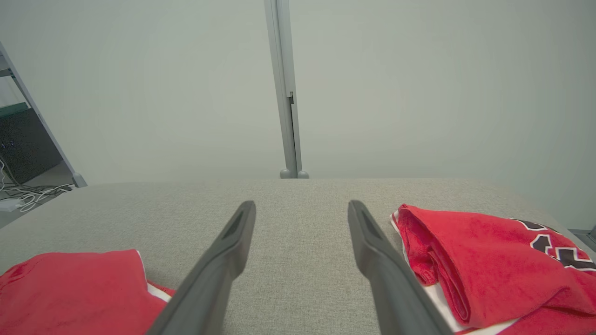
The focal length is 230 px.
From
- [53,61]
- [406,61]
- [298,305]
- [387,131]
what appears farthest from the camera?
[53,61]

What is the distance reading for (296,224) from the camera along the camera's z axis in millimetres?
353

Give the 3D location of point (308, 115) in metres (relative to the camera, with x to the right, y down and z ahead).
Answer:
(0.035, -0.221, 0.710)

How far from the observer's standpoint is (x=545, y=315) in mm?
205

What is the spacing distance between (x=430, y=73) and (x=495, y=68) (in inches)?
6.18

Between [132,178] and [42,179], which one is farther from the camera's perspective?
[42,179]

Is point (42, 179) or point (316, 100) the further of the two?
point (42, 179)

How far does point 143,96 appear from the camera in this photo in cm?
77.3

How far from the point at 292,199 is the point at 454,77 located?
1.821 feet

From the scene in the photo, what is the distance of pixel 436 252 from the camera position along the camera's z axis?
249mm

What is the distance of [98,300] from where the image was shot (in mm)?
211

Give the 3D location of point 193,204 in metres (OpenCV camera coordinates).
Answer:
(-0.198, 0.034, 0.434)

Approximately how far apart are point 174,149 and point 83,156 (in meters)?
0.458

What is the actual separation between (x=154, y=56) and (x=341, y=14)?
22.46 inches

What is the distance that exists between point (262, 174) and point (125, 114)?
540 mm

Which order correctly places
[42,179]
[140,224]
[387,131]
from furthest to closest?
[42,179]
[387,131]
[140,224]

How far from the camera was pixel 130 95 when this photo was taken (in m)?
0.778

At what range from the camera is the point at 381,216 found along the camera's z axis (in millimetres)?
360

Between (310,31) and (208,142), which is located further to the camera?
(208,142)

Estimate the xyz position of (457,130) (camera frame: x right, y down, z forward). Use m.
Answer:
(0.467, -0.165, 0.659)

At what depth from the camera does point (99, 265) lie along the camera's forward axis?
0.237 meters

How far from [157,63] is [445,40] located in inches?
32.51

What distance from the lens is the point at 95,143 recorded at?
2.980ft
